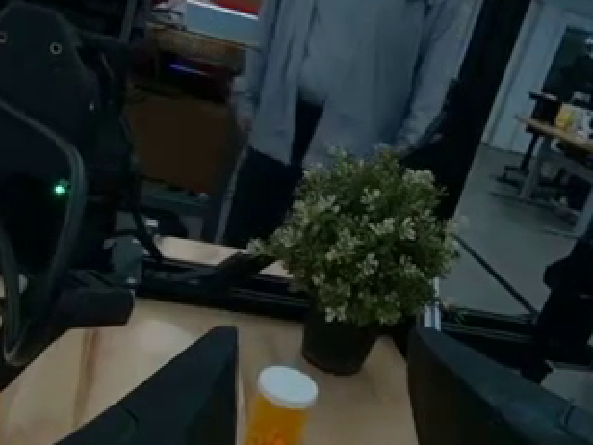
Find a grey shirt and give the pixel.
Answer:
(366, 33)

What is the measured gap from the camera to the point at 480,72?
0.630m

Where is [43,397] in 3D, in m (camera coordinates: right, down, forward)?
(-0.197, 0.137, 0.472)

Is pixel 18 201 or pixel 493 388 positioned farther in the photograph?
pixel 18 201

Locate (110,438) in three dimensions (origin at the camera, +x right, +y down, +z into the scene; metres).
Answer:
(-0.020, 0.023, 0.064)

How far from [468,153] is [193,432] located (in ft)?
2.052

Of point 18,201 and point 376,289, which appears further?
point 376,289

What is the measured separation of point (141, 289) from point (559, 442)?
0.633 metres

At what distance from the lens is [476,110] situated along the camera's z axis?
0.643 meters

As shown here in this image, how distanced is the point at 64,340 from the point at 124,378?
2.92 inches

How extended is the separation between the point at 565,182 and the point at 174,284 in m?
5.159

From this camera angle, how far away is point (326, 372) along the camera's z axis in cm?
62.6

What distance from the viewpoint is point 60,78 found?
0.289 metres

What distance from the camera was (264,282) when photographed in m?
0.739

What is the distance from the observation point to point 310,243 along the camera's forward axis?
0.551m

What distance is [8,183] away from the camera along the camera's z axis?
1.040 feet

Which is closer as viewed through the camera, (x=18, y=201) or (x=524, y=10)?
(x=18, y=201)

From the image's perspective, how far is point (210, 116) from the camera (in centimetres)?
279.0

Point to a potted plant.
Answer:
[359,247]
